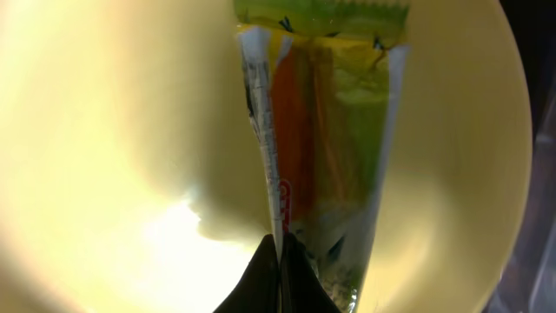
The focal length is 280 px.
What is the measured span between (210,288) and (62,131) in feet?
0.271

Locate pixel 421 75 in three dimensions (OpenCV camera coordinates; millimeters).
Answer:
(49, -27, 95)

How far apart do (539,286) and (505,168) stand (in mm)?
58

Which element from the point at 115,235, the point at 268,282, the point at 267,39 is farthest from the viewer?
the point at 115,235

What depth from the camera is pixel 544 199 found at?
0.105m

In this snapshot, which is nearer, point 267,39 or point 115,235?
point 267,39

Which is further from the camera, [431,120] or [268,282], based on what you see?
[431,120]

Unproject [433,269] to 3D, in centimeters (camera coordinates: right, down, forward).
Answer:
(6.2, 4.5, 11.0)

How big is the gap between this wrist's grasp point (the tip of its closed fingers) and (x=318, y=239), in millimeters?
19

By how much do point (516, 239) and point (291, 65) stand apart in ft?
0.365

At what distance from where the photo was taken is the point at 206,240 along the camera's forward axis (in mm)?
112

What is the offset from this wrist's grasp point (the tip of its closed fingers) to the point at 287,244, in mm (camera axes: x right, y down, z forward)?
(4, -7, -8)

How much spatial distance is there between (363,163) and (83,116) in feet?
0.333

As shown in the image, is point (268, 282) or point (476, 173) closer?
point (268, 282)

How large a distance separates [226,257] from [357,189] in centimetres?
5.9

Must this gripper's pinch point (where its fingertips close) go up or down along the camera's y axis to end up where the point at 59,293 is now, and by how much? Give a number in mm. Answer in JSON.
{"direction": "down", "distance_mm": 21}

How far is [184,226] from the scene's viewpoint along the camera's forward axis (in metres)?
0.111

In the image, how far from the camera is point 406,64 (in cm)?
9.3

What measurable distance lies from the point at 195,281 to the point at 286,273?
63 mm

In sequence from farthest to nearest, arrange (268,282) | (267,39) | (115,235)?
(115,235), (267,39), (268,282)

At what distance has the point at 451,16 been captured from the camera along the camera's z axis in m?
0.088

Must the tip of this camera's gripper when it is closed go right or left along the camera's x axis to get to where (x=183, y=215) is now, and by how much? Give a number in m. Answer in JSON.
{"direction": "left", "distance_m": 0.036}

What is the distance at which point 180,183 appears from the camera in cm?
10.7

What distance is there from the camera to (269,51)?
8.9 cm

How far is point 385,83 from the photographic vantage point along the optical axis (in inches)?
3.71

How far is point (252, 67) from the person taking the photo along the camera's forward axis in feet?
0.296

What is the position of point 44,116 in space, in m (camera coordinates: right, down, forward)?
(-0.081, -0.013, 0.098)
